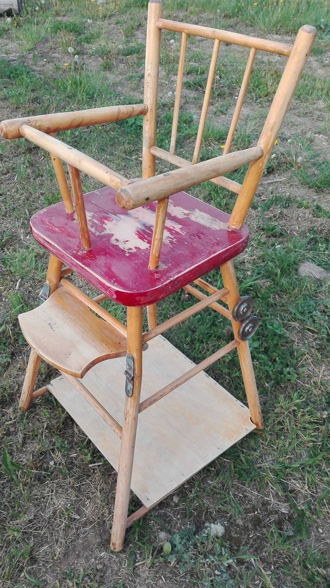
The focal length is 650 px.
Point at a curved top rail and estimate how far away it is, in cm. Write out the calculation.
Location: (225, 36)
Edge pixels: (156, 22), (290, 50)
Apparent size = √((290 - 156)² + (50 - 22)²) = 137 px
True size ≈ 26.8 cm
Depth = focal length · true size / apparent size = 650 · 26.8 / 137 = 127.2 cm
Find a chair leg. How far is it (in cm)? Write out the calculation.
Location: (128, 432)
Edge pixels: (117, 550), (138, 307)
Apparent size = √((138 - 117)² + (550 - 307)²) = 244 px
True size ≈ 47.4 cm
Depth = focal length · true size / apparent size = 650 · 47.4 / 244 = 126.3 cm
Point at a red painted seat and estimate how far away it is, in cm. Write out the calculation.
Location: (132, 244)
Edge pixels: (34, 237), (244, 247)
Apparent size = √((244 - 34)² + (247 - 237)²) = 210 px
True size ≈ 41.0 cm
Depth = focal length · true size / apparent size = 650 · 41.0 / 210 = 126.9 cm
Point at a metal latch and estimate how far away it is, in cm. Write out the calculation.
Location: (129, 375)
Edge pixels: (128, 397), (129, 353)
Apparent size = √((129 - 128)² + (397 - 353)²) = 44 px
True size ≈ 8.2 cm
Depth = focal length · true size / apparent size = 650 · 8.2 / 44 = 121.1 cm
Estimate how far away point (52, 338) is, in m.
1.296
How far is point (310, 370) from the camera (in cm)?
168.3
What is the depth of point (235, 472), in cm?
147.5
